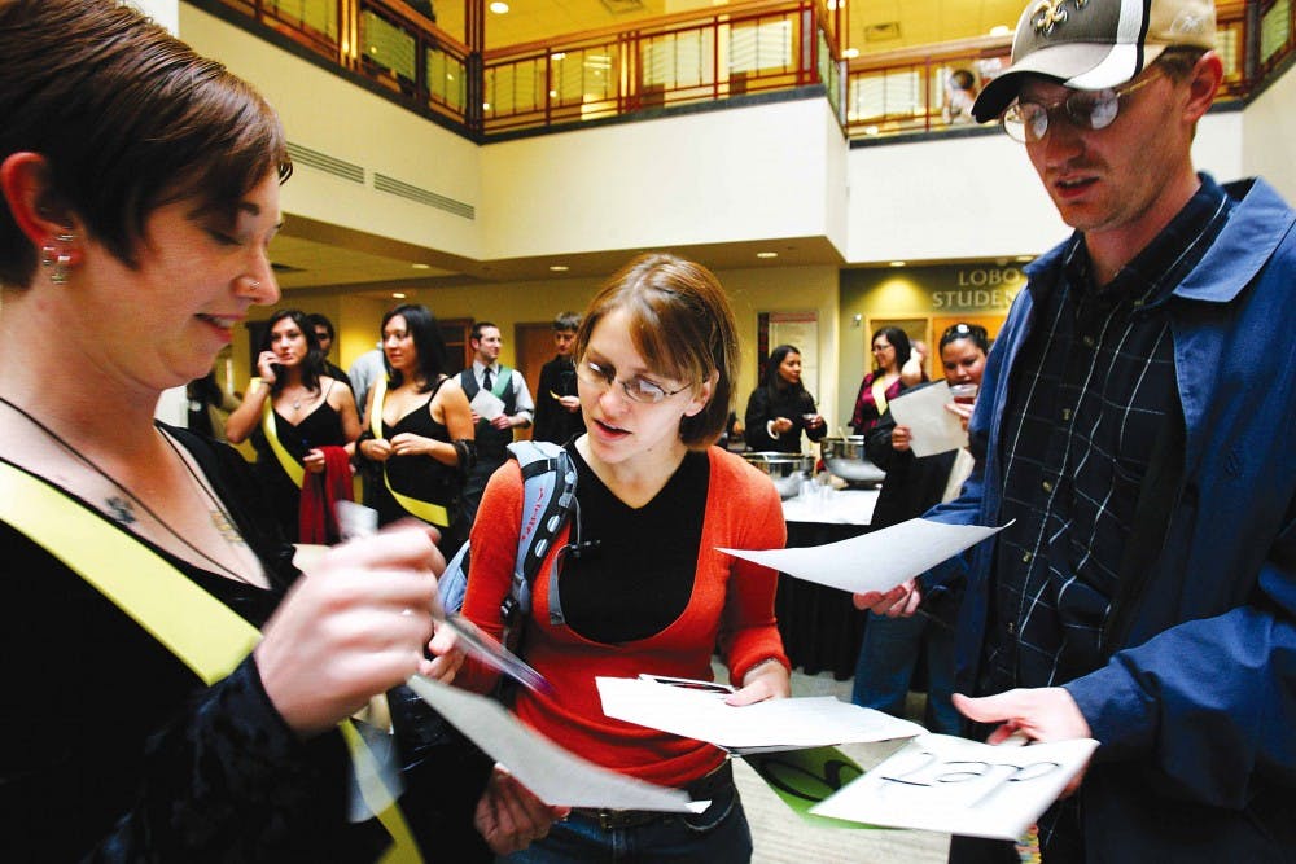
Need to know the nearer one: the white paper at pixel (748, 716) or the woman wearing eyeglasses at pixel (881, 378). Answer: the white paper
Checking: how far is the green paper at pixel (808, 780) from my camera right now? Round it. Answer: approx. 26 in
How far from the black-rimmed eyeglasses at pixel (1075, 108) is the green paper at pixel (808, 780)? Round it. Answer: approx. 27 in
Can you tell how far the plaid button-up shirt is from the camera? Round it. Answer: approx. 37 in
